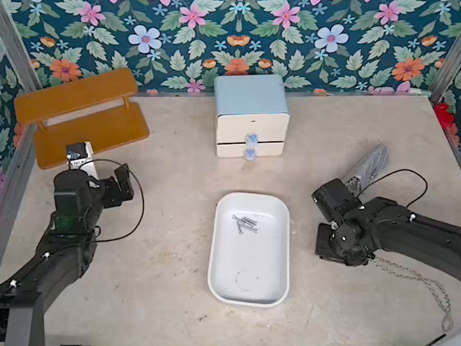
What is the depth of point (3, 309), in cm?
46.8
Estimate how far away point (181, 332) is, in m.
0.822
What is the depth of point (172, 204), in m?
1.006
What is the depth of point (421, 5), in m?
1.036
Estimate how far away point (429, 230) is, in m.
0.565
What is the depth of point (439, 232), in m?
0.552
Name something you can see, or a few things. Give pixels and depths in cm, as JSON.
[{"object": "red strawberry toy", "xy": [445, 118], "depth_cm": 118.2}, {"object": "orange wooden shelf", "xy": [127, 123], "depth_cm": 116.1}]
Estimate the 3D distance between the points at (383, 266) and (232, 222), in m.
0.338
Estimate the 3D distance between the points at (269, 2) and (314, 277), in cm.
65.4
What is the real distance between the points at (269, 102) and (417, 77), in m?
0.517
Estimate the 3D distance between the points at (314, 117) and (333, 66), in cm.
15.5
